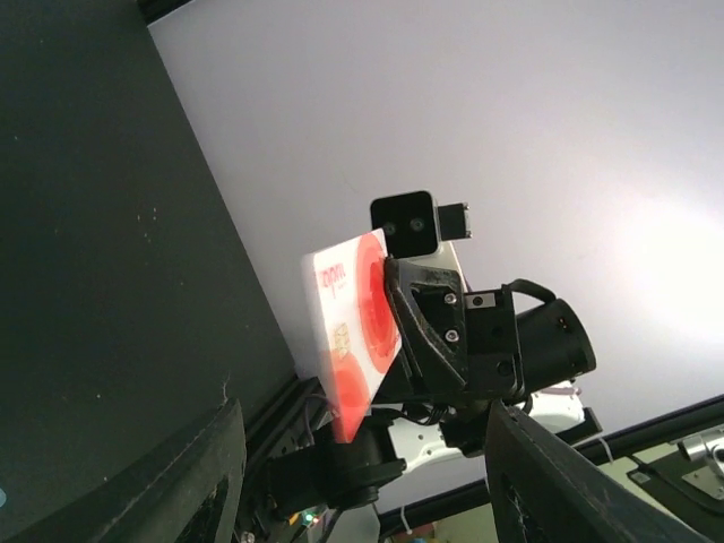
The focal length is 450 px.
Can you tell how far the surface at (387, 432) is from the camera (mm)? 468 mm
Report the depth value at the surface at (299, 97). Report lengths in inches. 30.8 in
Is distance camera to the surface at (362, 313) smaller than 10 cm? Nope
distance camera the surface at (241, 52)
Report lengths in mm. 790 mm
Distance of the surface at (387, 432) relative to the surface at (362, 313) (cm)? 35.3 cm
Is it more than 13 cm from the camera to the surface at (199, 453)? Nope
